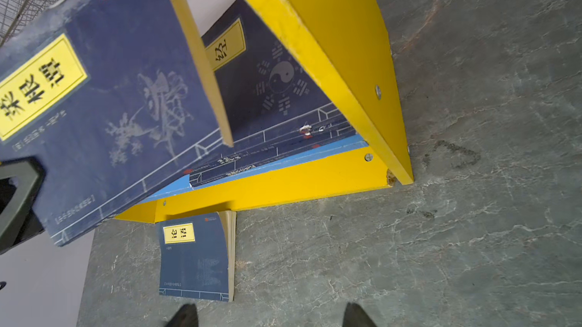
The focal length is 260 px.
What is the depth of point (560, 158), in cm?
23.0
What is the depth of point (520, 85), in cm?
25.8
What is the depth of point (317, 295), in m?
0.328
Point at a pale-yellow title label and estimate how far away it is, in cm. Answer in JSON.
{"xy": [178, 234], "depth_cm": 48.5}
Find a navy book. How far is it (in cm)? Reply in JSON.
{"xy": [96, 95], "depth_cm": 17.2}
